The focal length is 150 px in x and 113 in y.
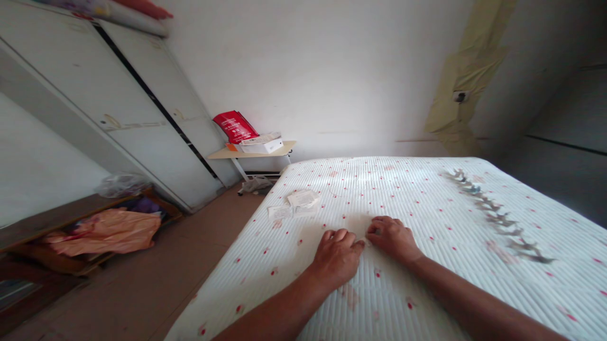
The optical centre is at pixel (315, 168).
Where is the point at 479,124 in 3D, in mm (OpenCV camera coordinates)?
(1176, -415, 1070)

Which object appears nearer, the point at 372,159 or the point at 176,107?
the point at 372,159

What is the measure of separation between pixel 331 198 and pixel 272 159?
141.8 centimetres

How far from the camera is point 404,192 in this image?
0.490 metres

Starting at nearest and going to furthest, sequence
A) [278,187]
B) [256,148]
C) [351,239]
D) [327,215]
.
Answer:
[351,239], [327,215], [278,187], [256,148]

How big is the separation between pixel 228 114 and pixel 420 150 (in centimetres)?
167.3

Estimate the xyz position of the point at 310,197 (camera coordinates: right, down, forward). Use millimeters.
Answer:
(-15, 128, 495)

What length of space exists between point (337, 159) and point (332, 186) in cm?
25.3

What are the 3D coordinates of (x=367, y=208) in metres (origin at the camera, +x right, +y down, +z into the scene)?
(0.157, 0.157, 0.446)

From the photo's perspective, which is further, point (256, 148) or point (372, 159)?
point (256, 148)

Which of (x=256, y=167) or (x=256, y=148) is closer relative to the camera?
(x=256, y=148)

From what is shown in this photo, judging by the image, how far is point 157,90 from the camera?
113.3cm

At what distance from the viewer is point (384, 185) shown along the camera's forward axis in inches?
21.12

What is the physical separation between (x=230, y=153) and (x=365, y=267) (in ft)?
5.443

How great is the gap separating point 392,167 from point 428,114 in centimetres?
84.1

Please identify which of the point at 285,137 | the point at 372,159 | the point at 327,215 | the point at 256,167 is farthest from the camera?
the point at 256,167

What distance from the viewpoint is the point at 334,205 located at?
47.1 cm

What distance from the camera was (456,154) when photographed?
122.6 cm

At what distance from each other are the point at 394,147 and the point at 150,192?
6.887ft

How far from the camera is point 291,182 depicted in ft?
2.051

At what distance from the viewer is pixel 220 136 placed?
5.372 ft

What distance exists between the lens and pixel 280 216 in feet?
1.497

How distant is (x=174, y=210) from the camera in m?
1.356
